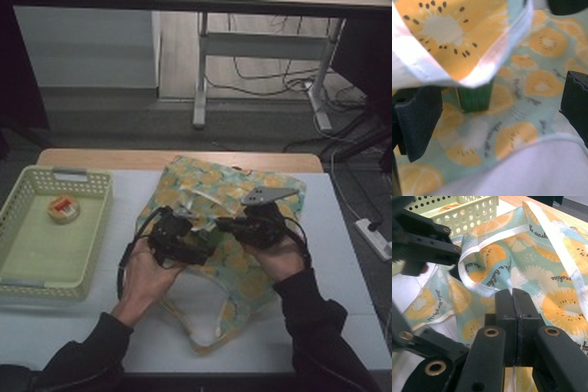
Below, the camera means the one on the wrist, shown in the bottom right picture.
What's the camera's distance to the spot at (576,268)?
138 millimeters.
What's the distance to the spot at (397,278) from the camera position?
324 millimeters.
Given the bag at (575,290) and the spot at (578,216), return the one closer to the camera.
The bag at (575,290).
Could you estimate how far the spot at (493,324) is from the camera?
87 millimeters.
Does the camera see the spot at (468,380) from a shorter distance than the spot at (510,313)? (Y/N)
Y.
